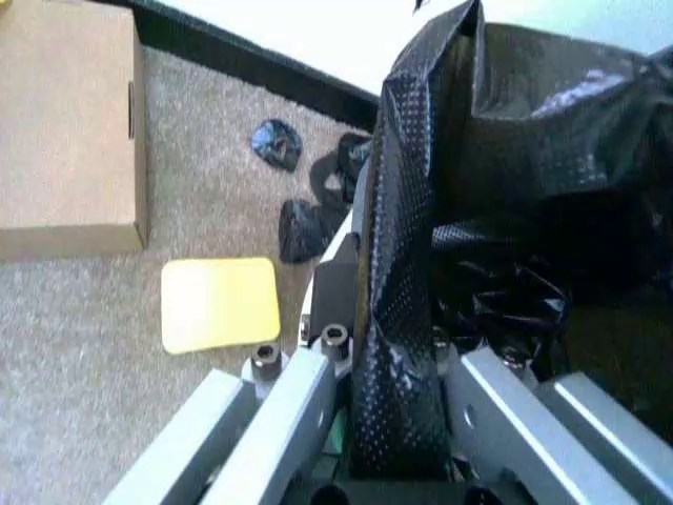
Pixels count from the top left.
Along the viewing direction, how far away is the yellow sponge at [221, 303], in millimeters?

345 mm

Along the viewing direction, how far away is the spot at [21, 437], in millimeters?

284 mm

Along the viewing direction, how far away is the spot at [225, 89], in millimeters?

438 mm

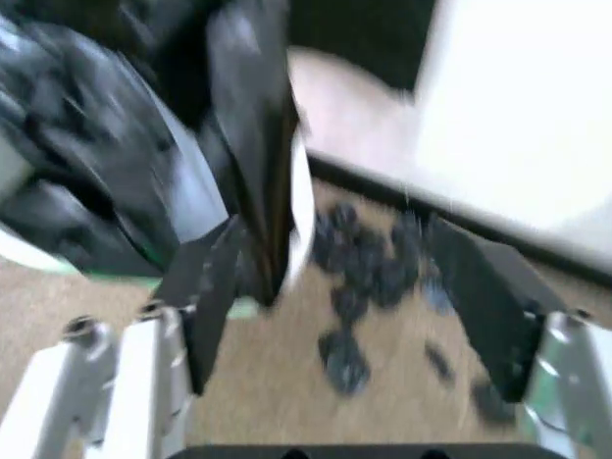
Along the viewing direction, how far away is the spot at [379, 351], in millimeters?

487 mm

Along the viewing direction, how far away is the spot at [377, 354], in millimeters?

484 mm

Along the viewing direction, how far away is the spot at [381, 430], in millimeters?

432 mm

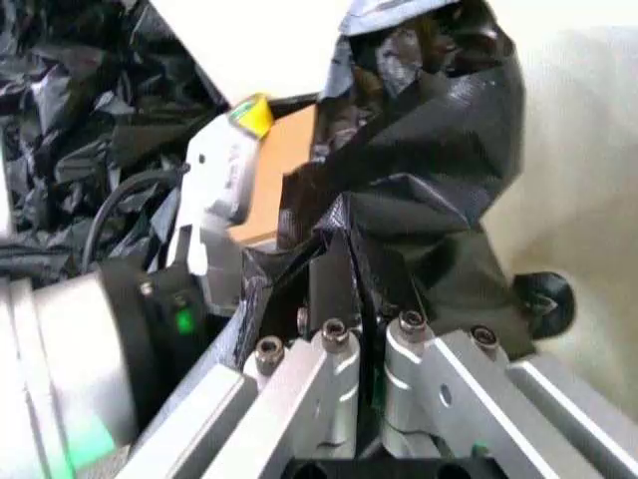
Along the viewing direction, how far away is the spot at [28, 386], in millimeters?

133 mm

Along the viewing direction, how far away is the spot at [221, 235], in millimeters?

200 mm

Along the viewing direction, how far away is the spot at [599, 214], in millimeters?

384 mm

